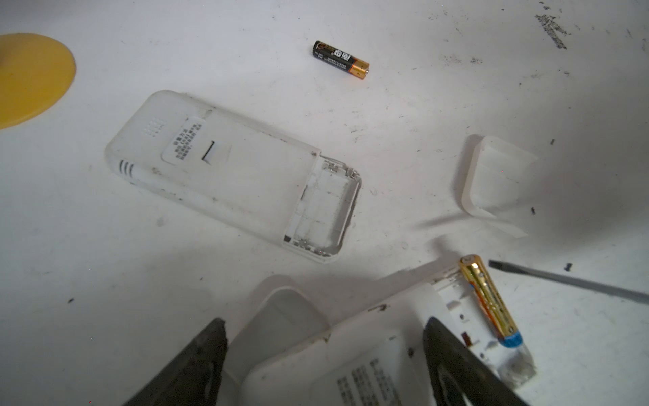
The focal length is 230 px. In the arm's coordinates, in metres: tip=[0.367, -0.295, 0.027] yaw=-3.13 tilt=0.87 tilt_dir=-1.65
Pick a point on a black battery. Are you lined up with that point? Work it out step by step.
Black battery: pixel (325, 52)
Going straight down, the gripper lands at: (317, 325)
Gap right in the image: about 0.005 m
Gap up in the image: about 0.166 m
Image right, in the arm's axes = (cos(yaw), sin(yaw)) = (cos(-3.13), sin(-3.13)) = (-1.000, -0.012)
Image up, in the arm's axes = (-sin(yaw), cos(yaw)) = (0.012, -1.000)
Move = gap right * image right + gap up * image up = 0.005 * (-1.000, -0.012) + 0.166 * (0.012, -1.000) = (-0.003, -0.166) m
Target = tip + move = (0.367, -0.295) + (-0.003, -0.166) = (0.364, -0.461) m
Distance to move = sqrt((-0.003)^2 + (-0.166)^2) = 0.166 m
Lined up (within 0.02 m)? 0.166 >= 0.02, so no
